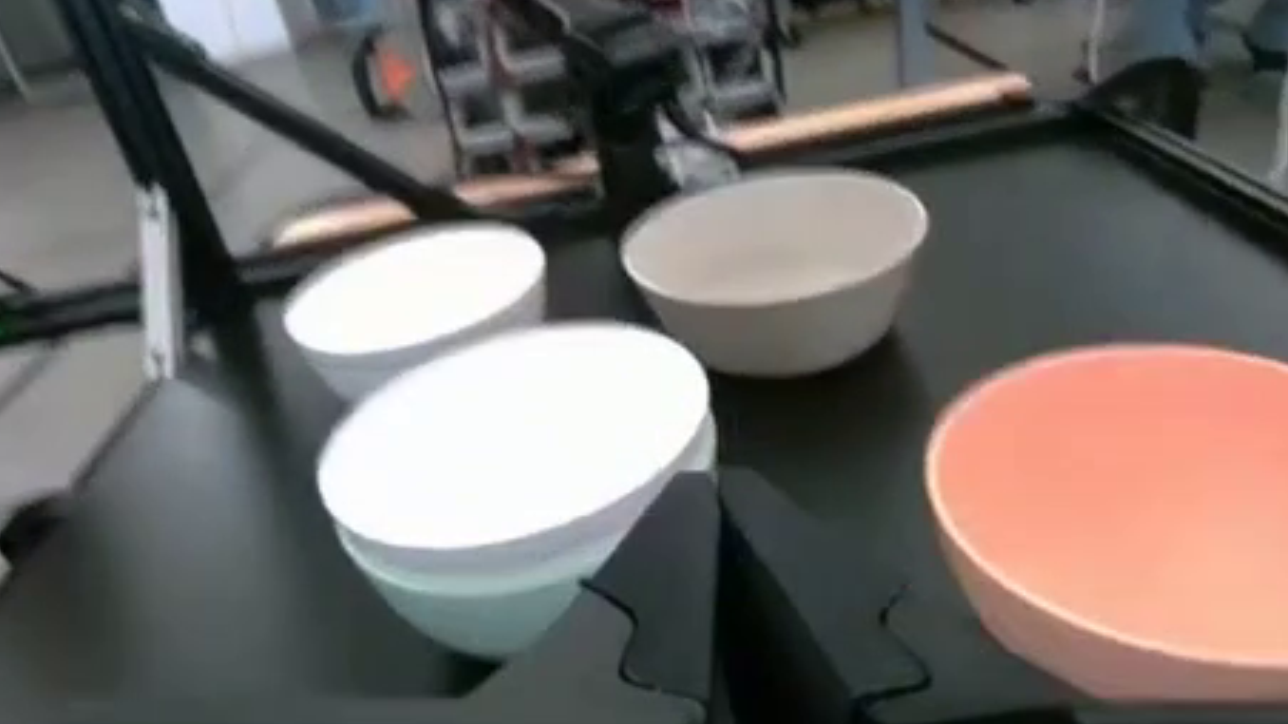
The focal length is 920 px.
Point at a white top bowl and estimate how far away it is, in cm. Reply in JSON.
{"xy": [491, 463], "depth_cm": 39.1}
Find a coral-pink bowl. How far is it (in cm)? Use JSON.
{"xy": [1226, 540], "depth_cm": 32.6}
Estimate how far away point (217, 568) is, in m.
0.456
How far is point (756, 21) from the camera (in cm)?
224.8
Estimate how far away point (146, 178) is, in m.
0.699
